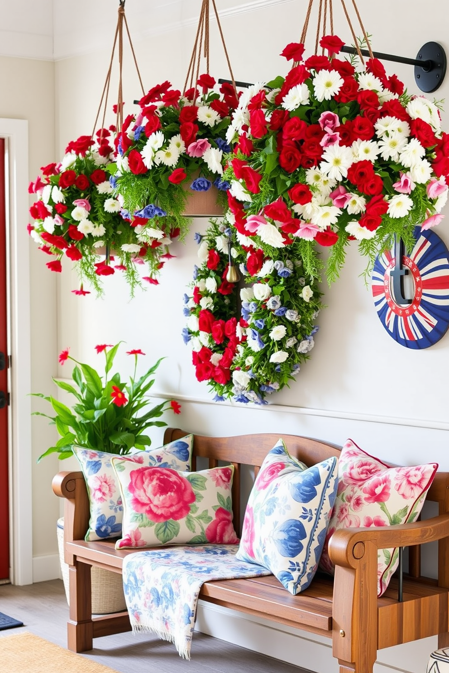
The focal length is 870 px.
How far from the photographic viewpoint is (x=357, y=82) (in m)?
2.03

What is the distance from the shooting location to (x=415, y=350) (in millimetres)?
2848

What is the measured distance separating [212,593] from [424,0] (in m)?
2.01

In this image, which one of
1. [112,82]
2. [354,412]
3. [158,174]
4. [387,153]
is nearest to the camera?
[387,153]

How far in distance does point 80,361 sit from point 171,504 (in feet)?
4.57

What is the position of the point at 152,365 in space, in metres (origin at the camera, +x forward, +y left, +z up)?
(3.98, 0.33, -0.13)

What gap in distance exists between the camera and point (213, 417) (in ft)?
12.0

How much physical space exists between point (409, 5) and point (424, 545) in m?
1.75

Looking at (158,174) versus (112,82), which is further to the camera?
(112,82)

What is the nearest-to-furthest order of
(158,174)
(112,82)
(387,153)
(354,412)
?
(387,153), (158,174), (354,412), (112,82)

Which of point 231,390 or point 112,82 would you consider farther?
point 112,82

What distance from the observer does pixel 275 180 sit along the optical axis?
201 centimetres

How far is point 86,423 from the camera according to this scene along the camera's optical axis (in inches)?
147

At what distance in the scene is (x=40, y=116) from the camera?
4473 mm

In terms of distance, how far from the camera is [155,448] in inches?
143

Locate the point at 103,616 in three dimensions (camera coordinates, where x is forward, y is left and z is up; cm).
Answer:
(370, 51, -118)

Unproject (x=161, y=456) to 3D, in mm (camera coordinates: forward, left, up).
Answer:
(3506, 252, -482)

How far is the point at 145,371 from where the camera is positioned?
158 inches

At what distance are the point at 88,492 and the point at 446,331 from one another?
62.5 inches

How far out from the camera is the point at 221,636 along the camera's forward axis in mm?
3613

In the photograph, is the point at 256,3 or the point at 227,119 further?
the point at 256,3

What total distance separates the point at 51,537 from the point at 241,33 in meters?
2.67

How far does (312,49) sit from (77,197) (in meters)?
1.01
